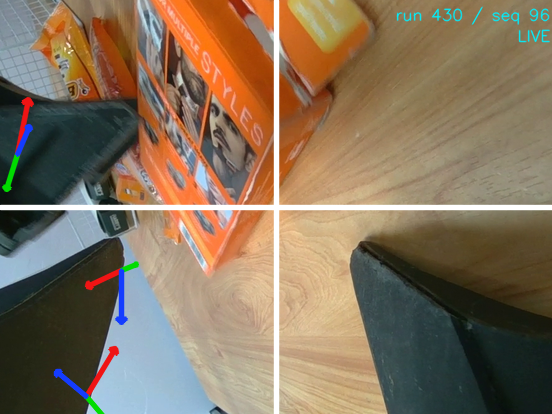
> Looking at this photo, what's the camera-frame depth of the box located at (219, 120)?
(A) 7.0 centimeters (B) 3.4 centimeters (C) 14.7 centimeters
(C) 14.7 centimeters
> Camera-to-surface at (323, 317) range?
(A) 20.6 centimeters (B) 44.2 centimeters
(A) 20.6 centimeters
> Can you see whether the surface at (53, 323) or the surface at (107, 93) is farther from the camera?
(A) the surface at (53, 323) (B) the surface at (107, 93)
(B) the surface at (107, 93)
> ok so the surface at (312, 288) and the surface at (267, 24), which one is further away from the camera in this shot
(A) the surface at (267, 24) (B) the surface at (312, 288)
(B) the surface at (312, 288)
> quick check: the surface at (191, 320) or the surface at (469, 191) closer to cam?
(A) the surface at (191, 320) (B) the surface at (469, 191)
(B) the surface at (469, 191)
